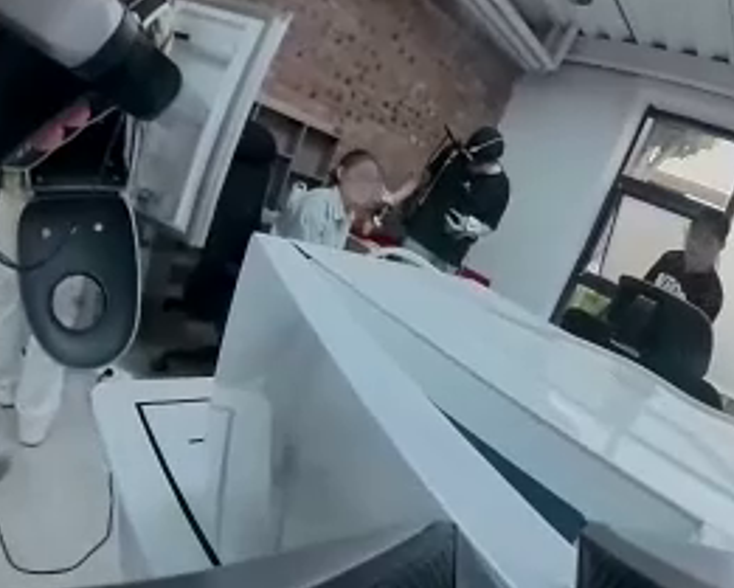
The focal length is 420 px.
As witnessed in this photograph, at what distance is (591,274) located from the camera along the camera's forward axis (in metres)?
3.00

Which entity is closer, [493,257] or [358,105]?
[358,105]

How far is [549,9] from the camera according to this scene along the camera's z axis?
2783mm

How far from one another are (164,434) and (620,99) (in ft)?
11.64

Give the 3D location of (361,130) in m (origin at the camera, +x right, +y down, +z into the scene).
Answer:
(-0.073, -1.084, 2.846)

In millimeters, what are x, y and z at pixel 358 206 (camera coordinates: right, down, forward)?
(-44, -377, 1892)

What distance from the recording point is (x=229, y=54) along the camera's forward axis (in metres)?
1.38

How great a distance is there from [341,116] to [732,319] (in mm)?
2999

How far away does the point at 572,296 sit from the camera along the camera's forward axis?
312.0cm

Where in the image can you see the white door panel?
[468, 423]

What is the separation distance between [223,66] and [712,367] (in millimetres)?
3239

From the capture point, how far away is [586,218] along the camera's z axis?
2925 millimetres

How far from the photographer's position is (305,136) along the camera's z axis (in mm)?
2602

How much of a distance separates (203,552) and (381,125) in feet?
9.54

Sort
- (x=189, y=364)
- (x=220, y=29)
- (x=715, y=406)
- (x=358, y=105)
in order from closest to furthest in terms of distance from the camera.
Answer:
(x=715, y=406)
(x=220, y=29)
(x=189, y=364)
(x=358, y=105)

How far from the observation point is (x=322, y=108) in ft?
8.62

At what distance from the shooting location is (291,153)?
2.57 m

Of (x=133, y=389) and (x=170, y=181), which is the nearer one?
(x=133, y=389)
